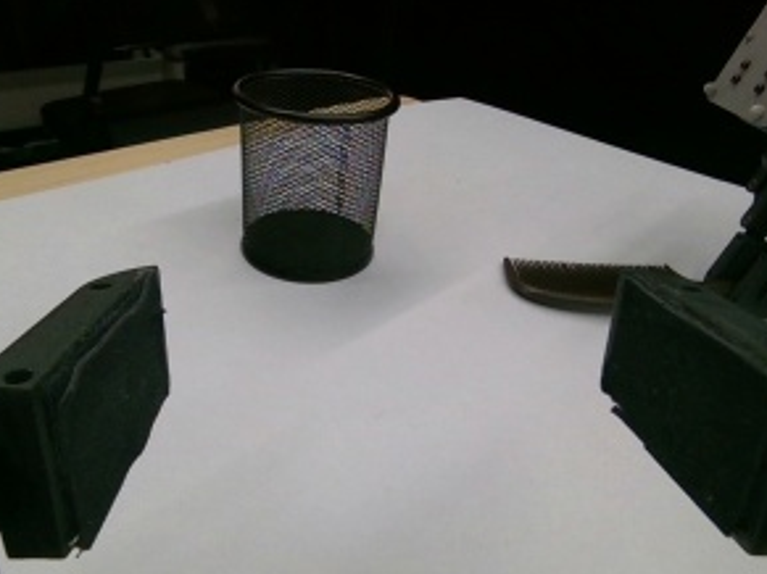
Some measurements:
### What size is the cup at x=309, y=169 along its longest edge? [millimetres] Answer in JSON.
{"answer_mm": 127}

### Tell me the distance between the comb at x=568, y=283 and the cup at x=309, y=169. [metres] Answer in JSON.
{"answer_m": 0.165}

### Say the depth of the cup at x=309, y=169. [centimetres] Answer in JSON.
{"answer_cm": 29.4}

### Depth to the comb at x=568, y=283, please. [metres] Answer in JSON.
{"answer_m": 0.337}

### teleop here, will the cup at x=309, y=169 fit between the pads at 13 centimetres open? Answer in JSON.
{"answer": true}

